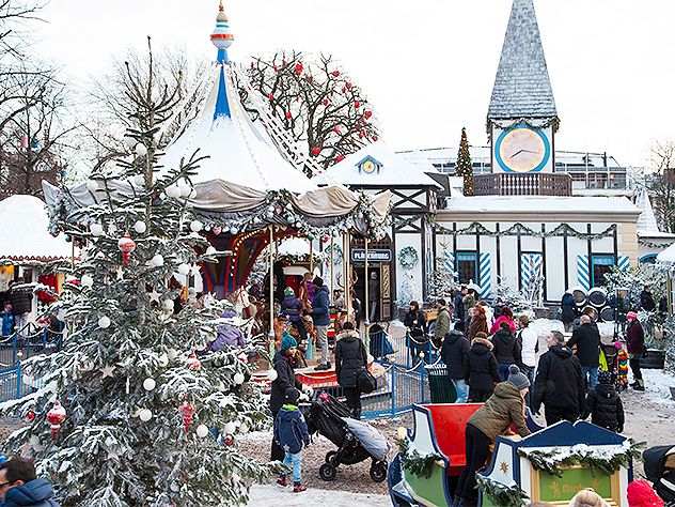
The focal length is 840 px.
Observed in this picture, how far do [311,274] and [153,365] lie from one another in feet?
36.8

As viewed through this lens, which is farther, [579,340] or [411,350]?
[411,350]

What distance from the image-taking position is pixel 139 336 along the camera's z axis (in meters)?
7.00

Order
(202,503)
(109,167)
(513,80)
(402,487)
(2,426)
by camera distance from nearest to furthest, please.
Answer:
(202,503) < (402,487) < (109,167) < (2,426) < (513,80)

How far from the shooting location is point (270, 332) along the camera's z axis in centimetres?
1507

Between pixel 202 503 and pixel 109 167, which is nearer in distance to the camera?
pixel 202 503

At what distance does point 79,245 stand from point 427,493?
898cm

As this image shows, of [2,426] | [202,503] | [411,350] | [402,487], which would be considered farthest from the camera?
[411,350]

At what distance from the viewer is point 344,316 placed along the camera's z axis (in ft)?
61.1

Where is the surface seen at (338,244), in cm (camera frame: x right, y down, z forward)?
(2, -34, 3089)

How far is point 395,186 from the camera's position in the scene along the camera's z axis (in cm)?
3055

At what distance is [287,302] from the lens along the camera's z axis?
1653 centimetres

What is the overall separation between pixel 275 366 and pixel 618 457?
449 cm

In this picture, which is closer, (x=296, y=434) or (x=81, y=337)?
(x=81, y=337)

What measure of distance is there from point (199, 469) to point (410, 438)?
2563mm

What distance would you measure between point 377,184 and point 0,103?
42.3ft

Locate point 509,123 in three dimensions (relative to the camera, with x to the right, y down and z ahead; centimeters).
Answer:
(738, -555, 3578)

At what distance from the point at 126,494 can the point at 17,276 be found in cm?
2346

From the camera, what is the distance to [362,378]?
1207 cm

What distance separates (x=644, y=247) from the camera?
4166cm

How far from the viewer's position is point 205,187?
1429cm

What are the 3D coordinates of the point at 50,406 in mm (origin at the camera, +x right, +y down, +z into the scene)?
(-2367, 1265, 6902)

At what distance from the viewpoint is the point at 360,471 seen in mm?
10602
